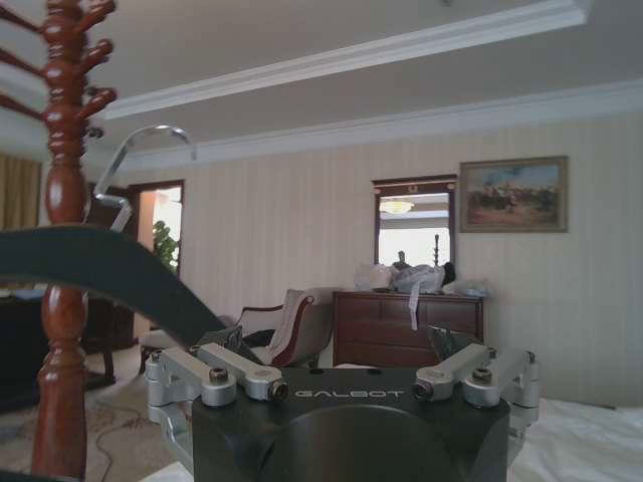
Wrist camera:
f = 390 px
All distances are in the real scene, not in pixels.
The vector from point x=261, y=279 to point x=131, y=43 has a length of 2.41 m.
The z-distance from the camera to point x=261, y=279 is 4.18 m.
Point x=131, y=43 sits 2.77 m from the camera.
